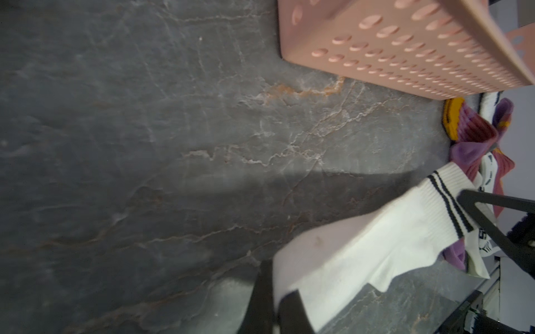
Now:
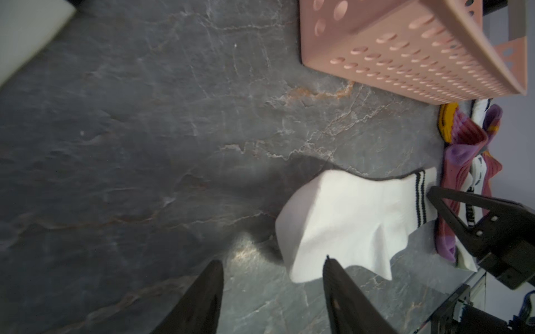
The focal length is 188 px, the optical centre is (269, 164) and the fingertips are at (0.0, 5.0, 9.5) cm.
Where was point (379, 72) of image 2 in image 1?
[371, 65]
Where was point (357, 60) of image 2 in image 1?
[343, 51]
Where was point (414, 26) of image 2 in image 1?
[402, 5]
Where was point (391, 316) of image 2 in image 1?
[394, 331]
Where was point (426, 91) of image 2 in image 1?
[427, 86]
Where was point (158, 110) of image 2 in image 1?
[104, 114]
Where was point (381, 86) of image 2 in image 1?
[376, 81]
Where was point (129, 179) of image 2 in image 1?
[68, 195]
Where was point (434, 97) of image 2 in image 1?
[437, 91]
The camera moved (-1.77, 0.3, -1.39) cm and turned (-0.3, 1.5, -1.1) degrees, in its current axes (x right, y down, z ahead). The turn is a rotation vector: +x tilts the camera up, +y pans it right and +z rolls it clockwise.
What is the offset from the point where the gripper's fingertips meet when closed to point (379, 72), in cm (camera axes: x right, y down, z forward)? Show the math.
Same point in image 1: (371, 65)
Lens distortion: small, but non-square pixels can throw off triangulation
Estimated depth ≈ 15.1 cm
Right of the camera ≈ 8.8 cm
Down from the camera ≈ -6.9 cm
Offset = (right, down, depth) - fingertips = (8.8, -6.9, 15.1) - (0.0, 5.0, 9.5) = (8.8, -11.9, 5.6) cm
Between the fingers? no
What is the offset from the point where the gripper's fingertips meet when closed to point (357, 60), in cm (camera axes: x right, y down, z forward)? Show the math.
Same point in image 1: (343, 51)
Lens distortion: small
Corrected for the turn = (343, 51) rotated by (0.3, -1.5, 1.1) degrees = (340, 52)
Parallax in x = 340 - 357 = -17 px
Pixels from centre = 340 - 269 = 71 px
Depth = (focal length * move right - pixels from centre * move ahead) / parallax = (188 * (-1.77) - 71 * (-1.39)) / (-17) = (-332.76 - (-98.69)) / (-17) = -234.07 / (-17) = 13.8 cm
Right of the camera ≈ 6.5 cm
Down from the camera ≈ -7.1 cm
Offset = (right, down, depth) - fingertips = (6.5, -7.1, 13.8) - (0.0, 5.0, 9.5) = (6.5, -12.1, 4.3) cm
Between the fingers? no
